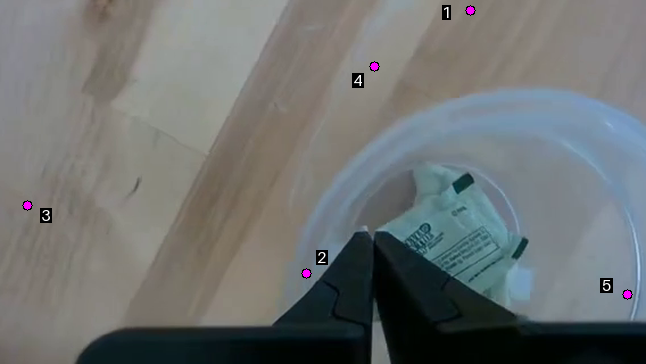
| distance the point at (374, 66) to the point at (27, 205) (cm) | 13.4 |
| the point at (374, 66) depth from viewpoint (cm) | 12.9 |
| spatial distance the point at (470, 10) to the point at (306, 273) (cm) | 11.2 |
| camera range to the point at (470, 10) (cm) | 12.7 |
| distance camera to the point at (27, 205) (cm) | 13.4 |
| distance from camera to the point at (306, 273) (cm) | 14.0 |
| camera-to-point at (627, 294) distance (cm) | 14.6 |
